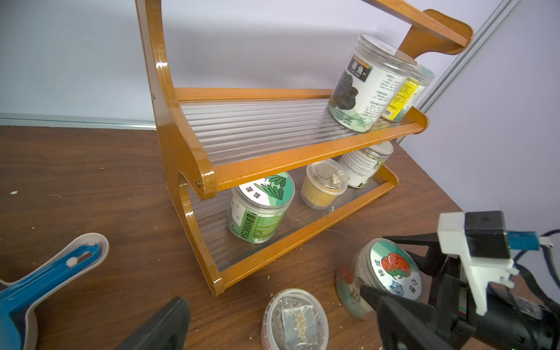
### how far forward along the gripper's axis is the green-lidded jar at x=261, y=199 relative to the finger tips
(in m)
0.145 metres

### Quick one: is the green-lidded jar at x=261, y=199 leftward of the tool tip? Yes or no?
yes

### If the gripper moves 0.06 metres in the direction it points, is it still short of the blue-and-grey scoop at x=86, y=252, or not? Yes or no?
yes

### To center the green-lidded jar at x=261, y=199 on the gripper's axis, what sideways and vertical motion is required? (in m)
left: 0.023 metres, then down: 0.035 metres

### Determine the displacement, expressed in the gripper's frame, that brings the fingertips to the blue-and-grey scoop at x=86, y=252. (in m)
left: 0.207 metres, then down: 0.065 metres, then forward: 0.095 metres

